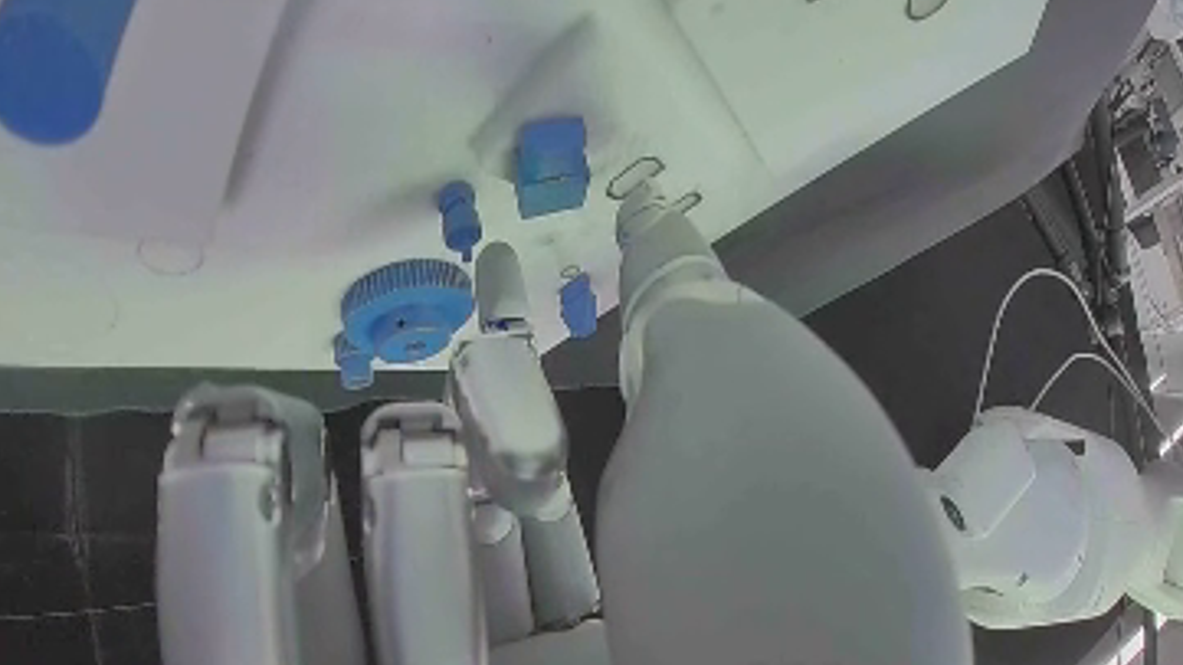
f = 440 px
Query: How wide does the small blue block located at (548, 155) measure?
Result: 2.1 centimetres
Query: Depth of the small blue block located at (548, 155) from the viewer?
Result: 12.1 centimetres
